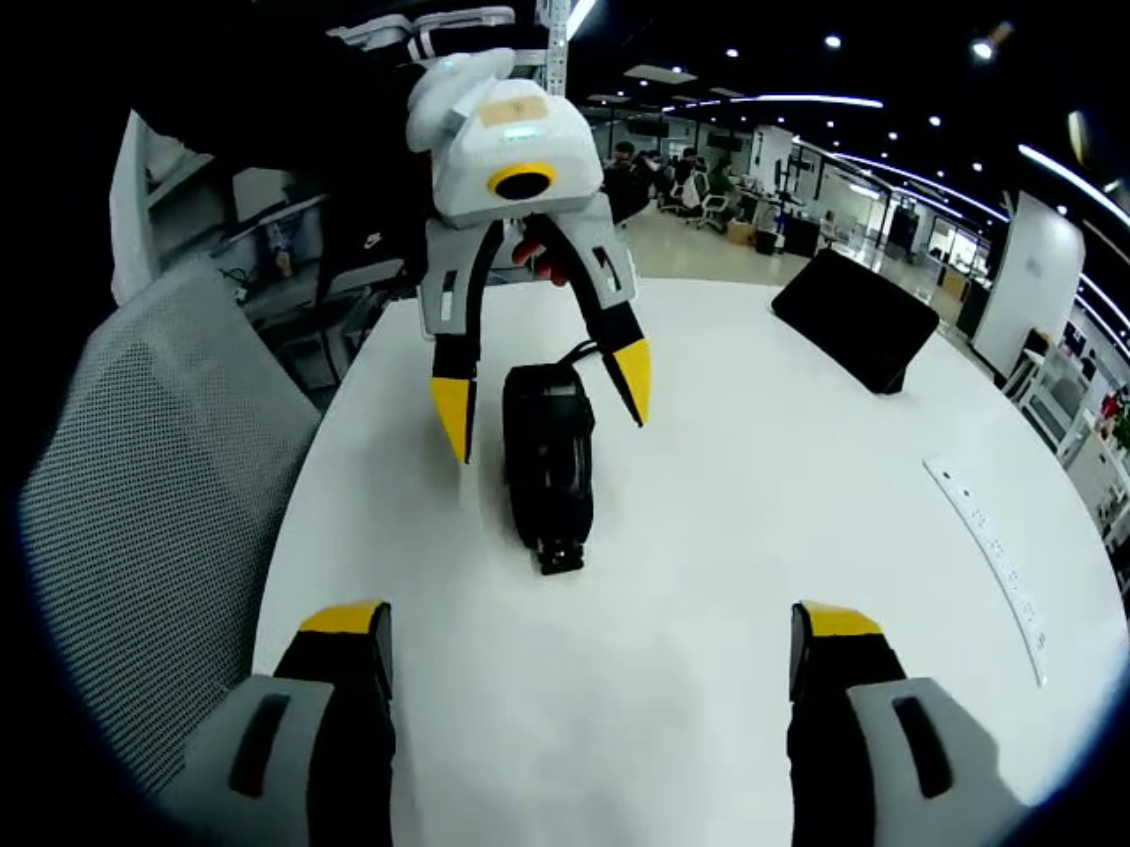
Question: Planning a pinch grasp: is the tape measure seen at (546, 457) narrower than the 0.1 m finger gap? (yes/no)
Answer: yes

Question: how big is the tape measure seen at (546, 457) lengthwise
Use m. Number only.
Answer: 0.114

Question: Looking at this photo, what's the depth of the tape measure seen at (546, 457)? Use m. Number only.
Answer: 0.178

